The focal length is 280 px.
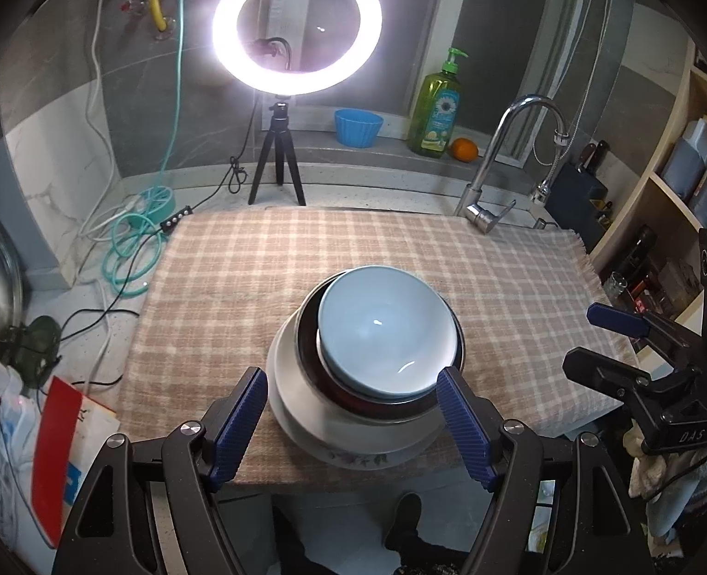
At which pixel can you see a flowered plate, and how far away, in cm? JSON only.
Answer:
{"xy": [357, 458], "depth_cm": 22.6}

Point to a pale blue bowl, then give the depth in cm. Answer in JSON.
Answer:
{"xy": [383, 328], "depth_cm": 22.0}

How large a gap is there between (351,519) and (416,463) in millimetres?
889

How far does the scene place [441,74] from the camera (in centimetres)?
47.4

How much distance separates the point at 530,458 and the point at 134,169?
2.560 ft

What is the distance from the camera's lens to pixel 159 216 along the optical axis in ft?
1.49

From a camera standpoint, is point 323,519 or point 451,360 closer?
point 451,360

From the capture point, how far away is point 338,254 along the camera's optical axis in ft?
1.40

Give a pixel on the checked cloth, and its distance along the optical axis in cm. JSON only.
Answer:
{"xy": [357, 248], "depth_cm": 44.1}

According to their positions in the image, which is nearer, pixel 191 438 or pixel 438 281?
pixel 191 438

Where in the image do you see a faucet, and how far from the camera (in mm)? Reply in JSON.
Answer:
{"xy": [470, 196], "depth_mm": 520}

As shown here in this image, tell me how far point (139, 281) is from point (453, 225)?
582 mm

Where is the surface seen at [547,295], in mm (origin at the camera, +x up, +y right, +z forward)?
(-13, 376, 456)

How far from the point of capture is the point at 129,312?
33.0 cm

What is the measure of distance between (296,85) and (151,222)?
1.118ft

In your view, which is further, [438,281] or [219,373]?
[438,281]

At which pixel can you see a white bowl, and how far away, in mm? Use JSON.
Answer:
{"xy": [292, 389], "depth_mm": 239}

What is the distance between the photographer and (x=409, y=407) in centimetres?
18.7

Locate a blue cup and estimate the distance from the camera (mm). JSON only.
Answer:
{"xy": [357, 127], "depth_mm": 531}

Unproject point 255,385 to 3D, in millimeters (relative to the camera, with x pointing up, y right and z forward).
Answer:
(-37, -38, 99)

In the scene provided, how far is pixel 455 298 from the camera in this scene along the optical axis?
1.337 ft

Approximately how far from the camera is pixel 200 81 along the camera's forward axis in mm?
385

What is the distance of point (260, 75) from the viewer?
33.2 cm
